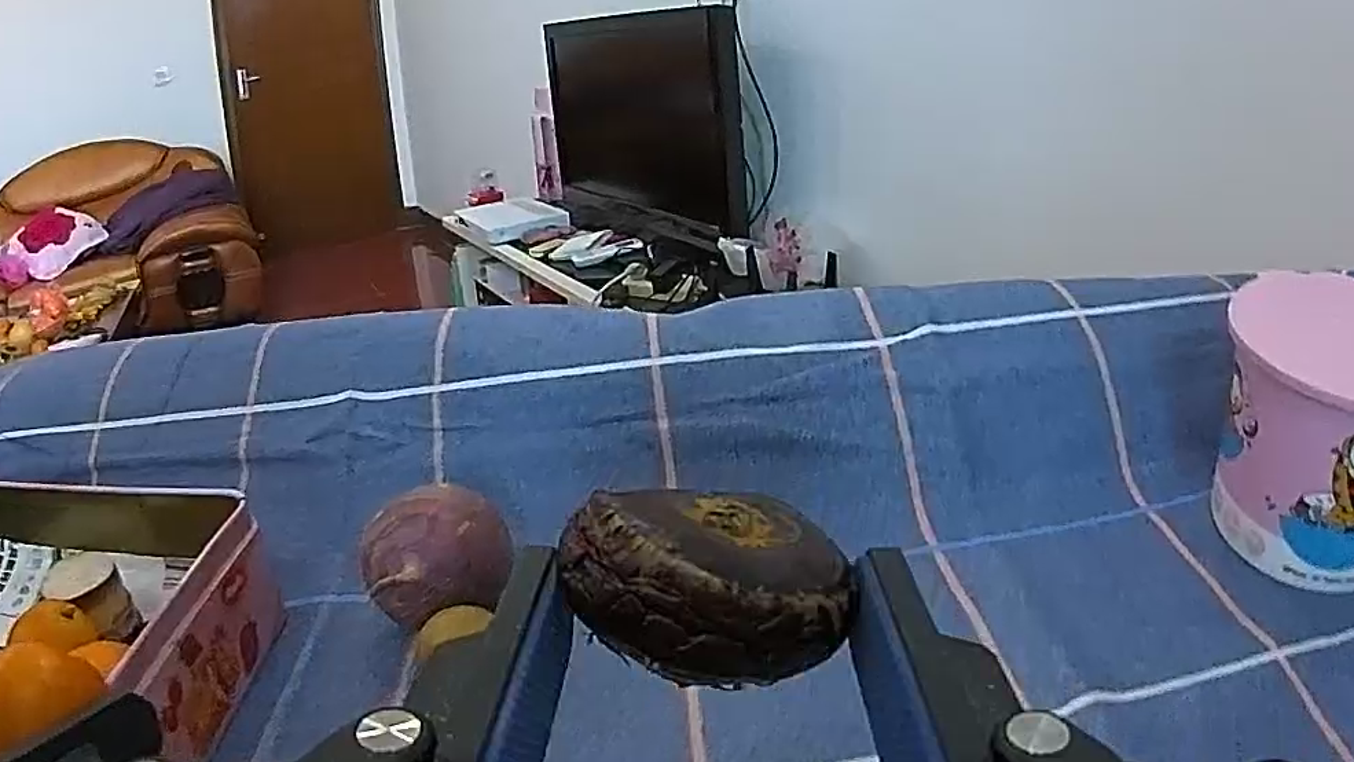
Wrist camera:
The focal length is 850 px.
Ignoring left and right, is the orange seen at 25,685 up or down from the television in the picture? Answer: down
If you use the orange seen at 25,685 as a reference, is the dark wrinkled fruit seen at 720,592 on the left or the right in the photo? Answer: right
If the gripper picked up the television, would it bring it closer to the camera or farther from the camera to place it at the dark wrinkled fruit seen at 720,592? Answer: closer
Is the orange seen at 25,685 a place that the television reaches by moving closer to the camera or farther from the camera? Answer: closer
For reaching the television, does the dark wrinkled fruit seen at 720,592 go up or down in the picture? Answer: up
